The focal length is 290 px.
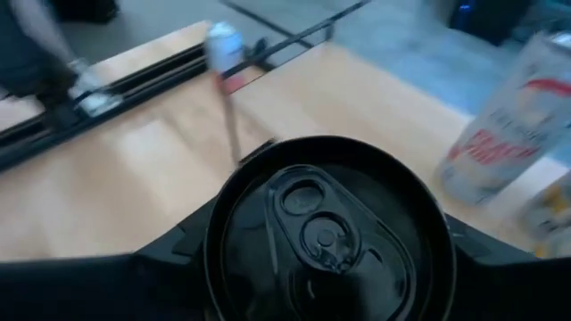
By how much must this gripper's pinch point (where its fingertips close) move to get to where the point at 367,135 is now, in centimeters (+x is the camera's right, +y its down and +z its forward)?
(8.5, -4.9, 23.0)

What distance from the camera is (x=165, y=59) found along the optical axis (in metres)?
0.647

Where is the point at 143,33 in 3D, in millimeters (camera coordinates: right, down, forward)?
(-1019, -917, 2076)

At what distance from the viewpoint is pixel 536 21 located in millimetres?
1977

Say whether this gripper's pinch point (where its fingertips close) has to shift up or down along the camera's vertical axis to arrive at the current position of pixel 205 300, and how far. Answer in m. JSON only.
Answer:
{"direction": "down", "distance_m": 0.017}

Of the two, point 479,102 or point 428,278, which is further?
point 479,102

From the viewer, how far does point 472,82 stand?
1.817m

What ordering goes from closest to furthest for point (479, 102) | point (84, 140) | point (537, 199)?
point (537, 199), point (84, 140), point (479, 102)

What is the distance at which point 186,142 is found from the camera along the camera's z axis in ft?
1.696

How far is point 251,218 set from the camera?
0.080 metres

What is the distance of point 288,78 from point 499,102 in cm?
25.1

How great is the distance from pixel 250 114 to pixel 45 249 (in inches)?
13.24

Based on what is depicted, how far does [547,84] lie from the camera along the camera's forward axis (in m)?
0.181

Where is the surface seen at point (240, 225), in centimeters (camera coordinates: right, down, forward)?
(-1.2, 1.8, 8.0)

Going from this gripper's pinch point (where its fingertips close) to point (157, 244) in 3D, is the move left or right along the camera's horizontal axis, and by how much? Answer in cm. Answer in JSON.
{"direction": "left", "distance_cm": 4.0}

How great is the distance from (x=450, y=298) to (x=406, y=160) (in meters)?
0.265

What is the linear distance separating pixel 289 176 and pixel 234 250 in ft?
0.082

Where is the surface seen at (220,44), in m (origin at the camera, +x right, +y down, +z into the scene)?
(-0.114, -0.207, 0.515)

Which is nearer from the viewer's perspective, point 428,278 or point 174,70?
point 428,278

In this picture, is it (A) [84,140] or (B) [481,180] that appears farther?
(A) [84,140]

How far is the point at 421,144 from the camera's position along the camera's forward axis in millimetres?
332

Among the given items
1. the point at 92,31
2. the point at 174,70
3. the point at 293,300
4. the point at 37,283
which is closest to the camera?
the point at 37,283

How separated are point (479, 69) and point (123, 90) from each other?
2.139 meters

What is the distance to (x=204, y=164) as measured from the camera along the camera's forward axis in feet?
1.597

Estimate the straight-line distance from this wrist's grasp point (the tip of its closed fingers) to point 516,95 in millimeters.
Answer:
186

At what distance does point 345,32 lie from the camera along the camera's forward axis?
2182 mm

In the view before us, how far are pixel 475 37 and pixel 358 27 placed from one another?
871mm
